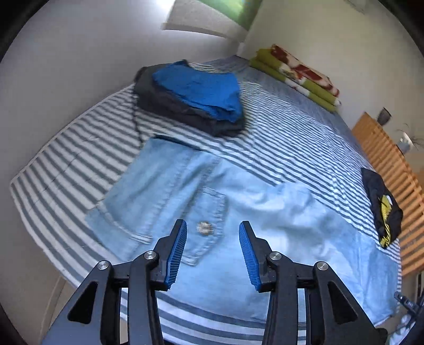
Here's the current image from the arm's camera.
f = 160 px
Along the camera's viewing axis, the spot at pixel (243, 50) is 51.3 inches out.
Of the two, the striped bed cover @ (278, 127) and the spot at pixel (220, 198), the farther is the striped bed cover @ (278, 127).
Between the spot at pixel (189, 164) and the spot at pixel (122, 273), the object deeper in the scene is the spot at pixel (189, 164).
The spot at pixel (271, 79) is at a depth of 39.7 inches.
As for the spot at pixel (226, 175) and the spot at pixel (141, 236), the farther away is the spot at pixel (226, 175).
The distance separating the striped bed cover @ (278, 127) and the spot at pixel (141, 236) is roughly 18.2 inches.
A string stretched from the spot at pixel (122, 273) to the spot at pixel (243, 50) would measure 75.1 inches.
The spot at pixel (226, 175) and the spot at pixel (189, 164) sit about 2.1 inches from each other.
